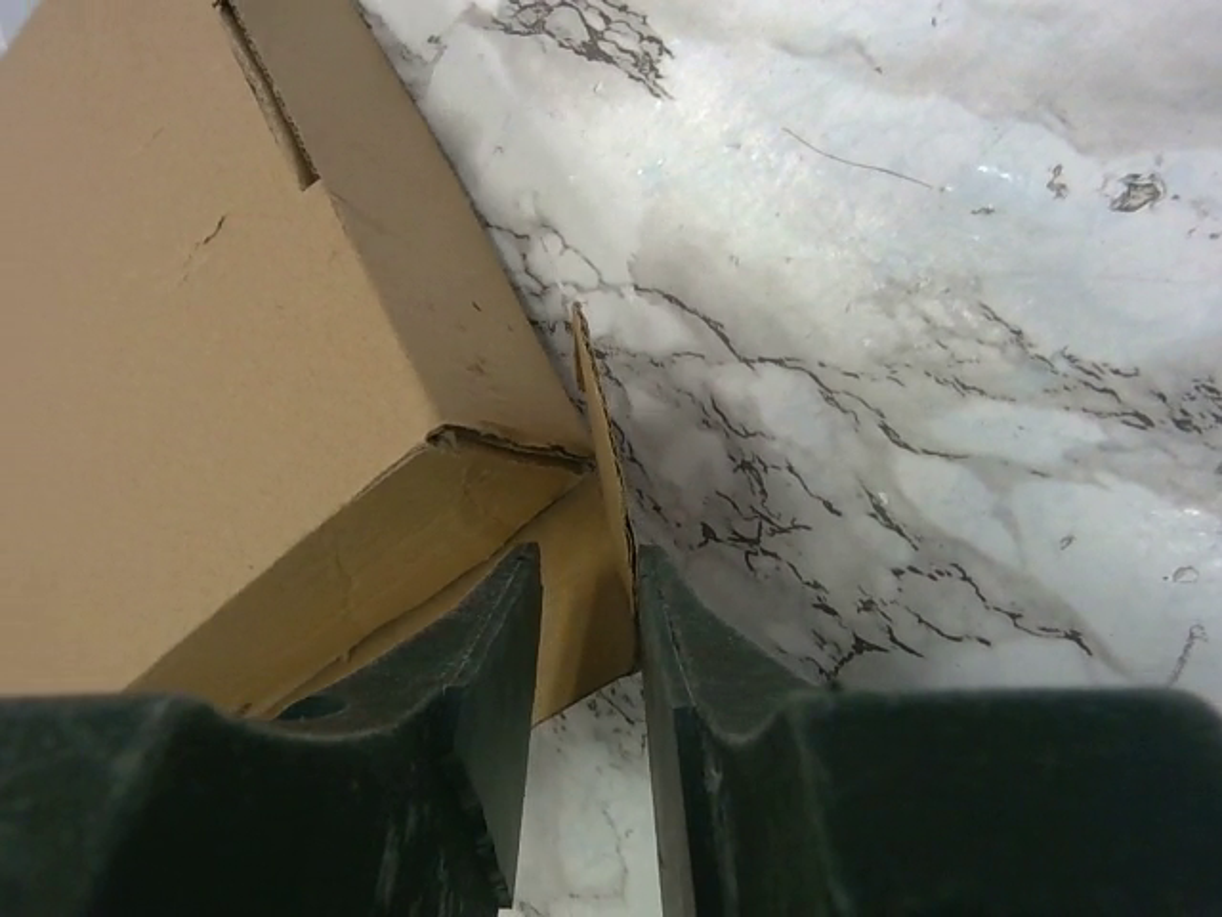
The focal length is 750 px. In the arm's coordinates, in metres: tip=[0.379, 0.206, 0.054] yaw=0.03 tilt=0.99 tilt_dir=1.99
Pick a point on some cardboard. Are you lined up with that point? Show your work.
Cardboard: pixel (287, 411)
Where the gripper would land if lowered vertically: (674, 545)
Gap right in the picture ≈ -0.050 m
Gap up in the picture ≈ 0.032 m
Picture right, in the arm's axes = (cos(yaw), sin(yaw)) = (cos(0.03), sin(0.03)) = (1.000, 0.030)
Picture up, in the arm's axes = (-sin(yaw), cos(yaw)) = (-0.030, 1.000)
Move = gap right · picture right + gap up · picture up = -0.050 · (1.000, 0.030) + 0.032 · (-0.030, 1.000) = (-0.051, 0.030) m
Target = tip + move = (0.379, 0.206) + (-0.051, 0.030) = (0.328, 0.236) m
Distance to move = √((-0.051)² + 0.030²) = 0.059 m
Lined up (within 0.02 m)? 0.059 ≥ 0.02, so no
